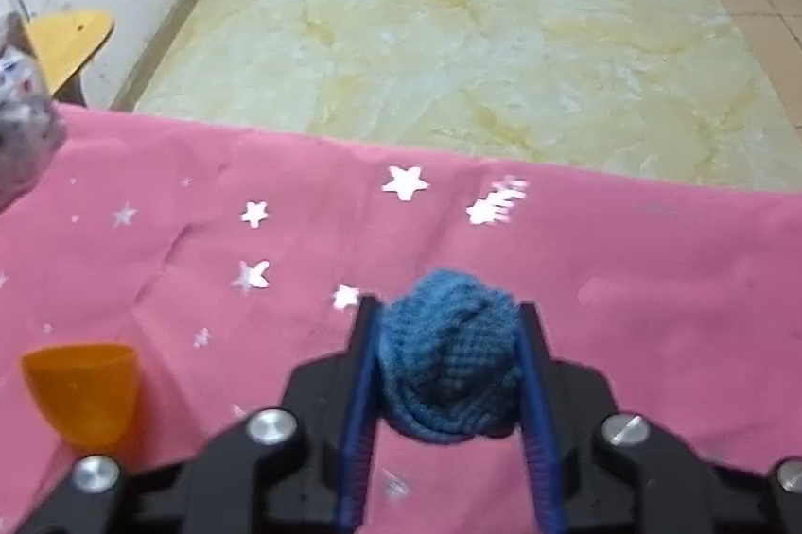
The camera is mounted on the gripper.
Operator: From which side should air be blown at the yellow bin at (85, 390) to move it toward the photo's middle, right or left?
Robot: left
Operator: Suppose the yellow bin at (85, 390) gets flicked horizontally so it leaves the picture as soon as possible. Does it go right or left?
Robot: left
